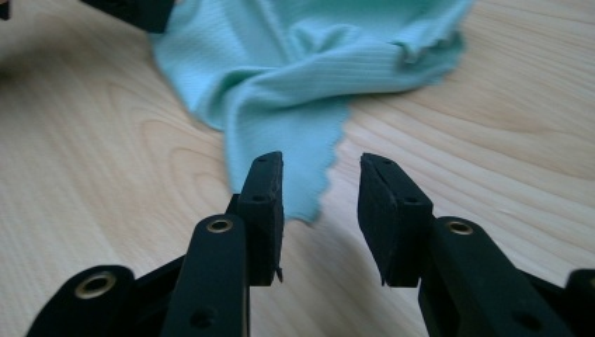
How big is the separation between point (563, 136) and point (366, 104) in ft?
0.29

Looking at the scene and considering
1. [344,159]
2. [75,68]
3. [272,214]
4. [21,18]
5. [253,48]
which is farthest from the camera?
[21,18]

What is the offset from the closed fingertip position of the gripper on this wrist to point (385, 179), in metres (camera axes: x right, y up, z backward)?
(0.015, 0.004, 0.031)

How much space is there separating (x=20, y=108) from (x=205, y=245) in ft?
0.65

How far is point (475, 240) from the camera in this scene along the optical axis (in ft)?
0.21

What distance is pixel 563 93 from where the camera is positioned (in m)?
0.15

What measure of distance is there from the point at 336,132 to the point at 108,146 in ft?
0.39

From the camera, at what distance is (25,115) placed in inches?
7.03

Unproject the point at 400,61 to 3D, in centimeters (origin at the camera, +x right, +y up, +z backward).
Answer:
(5.2, 5.4, -15.2)

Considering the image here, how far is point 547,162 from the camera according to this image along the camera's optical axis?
0.13 metres

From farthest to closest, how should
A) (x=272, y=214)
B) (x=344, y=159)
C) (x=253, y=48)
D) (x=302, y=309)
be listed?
(x=253, y=48)
(x=344, y=159)
(x=302, y=309)
(x=272, y=214)

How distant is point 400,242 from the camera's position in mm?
73

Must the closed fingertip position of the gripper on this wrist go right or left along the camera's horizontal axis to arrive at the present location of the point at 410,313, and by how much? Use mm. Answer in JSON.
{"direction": "right", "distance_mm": 30}

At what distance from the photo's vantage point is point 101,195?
0.471 ft

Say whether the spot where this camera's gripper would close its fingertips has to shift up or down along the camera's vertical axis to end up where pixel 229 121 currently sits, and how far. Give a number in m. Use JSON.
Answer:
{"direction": "up", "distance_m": 0.028}

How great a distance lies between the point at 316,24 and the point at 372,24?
0.03 m

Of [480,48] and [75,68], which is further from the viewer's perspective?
[75,68]

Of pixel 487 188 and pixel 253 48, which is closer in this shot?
pixel 487 188

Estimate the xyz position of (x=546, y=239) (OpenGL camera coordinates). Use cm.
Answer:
(9.4, -2.7, -11.4)

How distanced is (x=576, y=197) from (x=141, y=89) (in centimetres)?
22.2

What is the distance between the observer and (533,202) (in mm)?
122

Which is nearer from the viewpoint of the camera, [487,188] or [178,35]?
[487,188]

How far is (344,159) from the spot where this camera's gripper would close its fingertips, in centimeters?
3.4

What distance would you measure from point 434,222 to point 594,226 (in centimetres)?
9.3

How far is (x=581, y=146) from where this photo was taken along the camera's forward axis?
134 mm

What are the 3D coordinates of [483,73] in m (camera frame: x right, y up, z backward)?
(0.100, 0.051, -0.163)

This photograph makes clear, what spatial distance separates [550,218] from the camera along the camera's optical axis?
0.388ft
